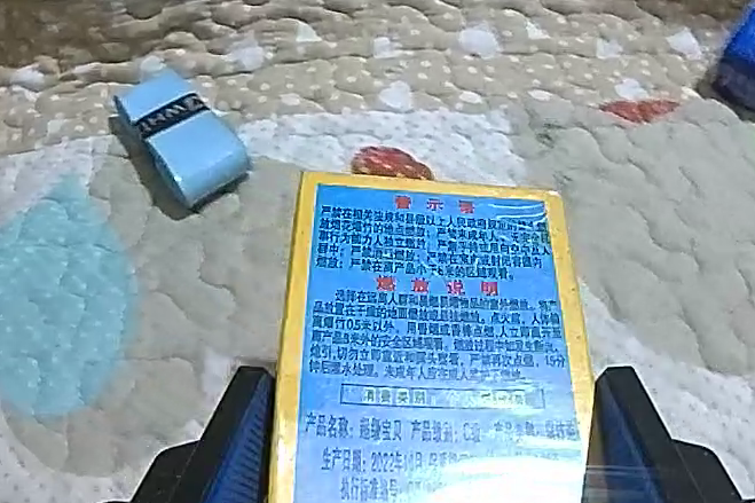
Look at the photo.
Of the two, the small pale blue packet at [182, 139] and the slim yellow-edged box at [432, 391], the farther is the small pale blue packet.
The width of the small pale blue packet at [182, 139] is 3.1cm.
